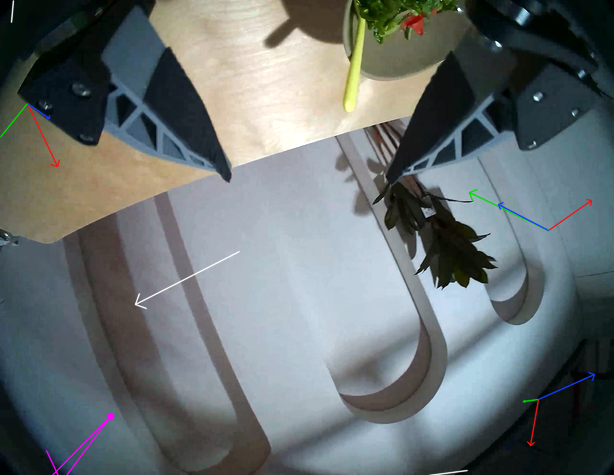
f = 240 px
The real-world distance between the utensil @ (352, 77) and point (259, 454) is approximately 2.05 m.
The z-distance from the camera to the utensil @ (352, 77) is 0.22 m.
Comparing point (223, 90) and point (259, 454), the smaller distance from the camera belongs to point (223, 90).
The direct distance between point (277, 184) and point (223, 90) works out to 1.40 m.
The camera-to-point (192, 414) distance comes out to 1.36 m.
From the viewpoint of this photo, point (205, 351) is 1.44 m away.
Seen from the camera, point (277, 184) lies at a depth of 1.68 m.
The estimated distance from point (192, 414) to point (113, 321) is 0.82 m.
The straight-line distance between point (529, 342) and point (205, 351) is 2.50 m.
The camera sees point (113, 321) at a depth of 1.37 m.
